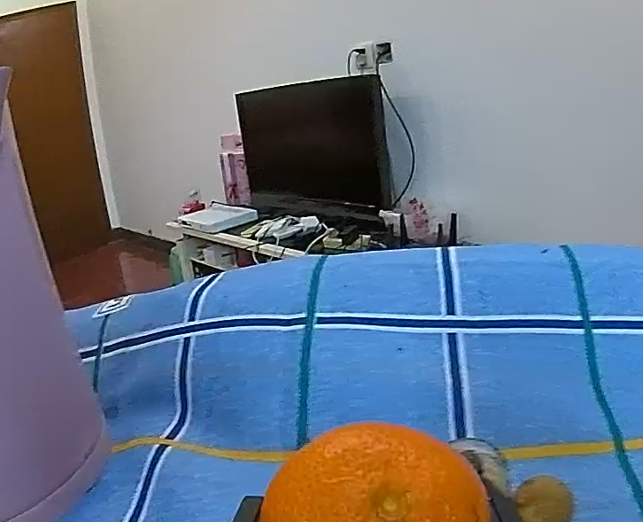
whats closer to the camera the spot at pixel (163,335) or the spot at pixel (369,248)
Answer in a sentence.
The closer one is the spot at pixel (163,335).
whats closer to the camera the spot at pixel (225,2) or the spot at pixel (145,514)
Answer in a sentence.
The closer one is the spot at pixel (145,514).
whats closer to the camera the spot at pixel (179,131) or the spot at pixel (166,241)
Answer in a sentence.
The closer one is the spot at pixel (179,131).
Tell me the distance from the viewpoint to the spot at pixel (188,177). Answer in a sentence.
The spot at pixel (188,177) sits about 3.11 m away.
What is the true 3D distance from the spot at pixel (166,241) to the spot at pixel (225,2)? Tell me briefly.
Looks like 1.79 m.
